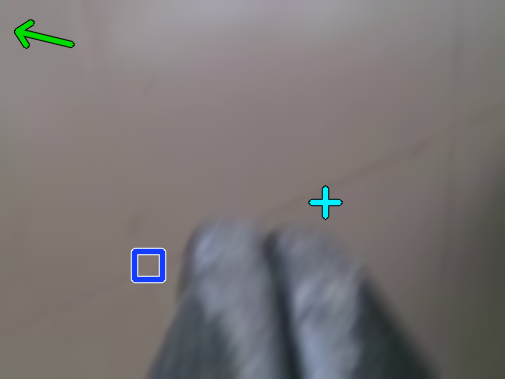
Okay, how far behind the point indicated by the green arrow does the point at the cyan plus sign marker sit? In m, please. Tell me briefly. Roughly 0.124m.
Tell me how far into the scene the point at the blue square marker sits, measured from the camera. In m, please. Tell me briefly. I'd say 0.296m.
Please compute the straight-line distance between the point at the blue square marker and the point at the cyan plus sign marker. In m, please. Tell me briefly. 0.100m
